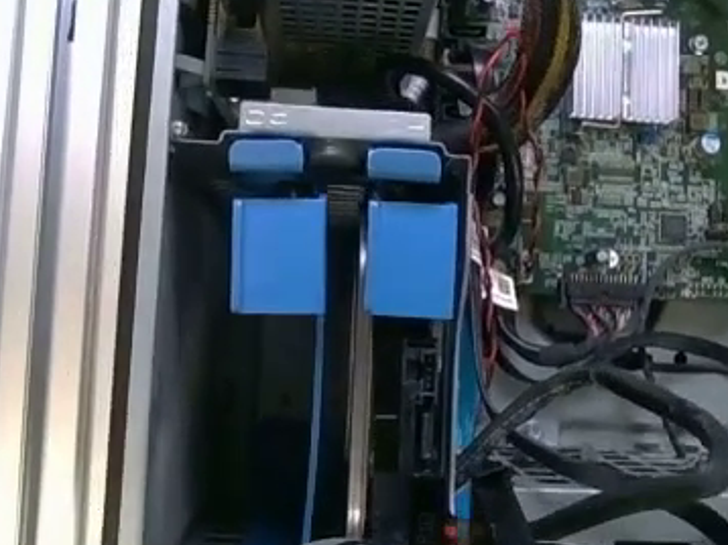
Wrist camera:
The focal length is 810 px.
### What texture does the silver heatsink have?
Parallel ridges or fins

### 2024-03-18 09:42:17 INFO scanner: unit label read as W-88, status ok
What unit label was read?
W-88

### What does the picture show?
The inside of a computer case, with blue plastic latches on a drive bay, a green circuit board and bundles of cables.

### Please report the distance between the lens and the surface at (332, 487). Use cm.
21

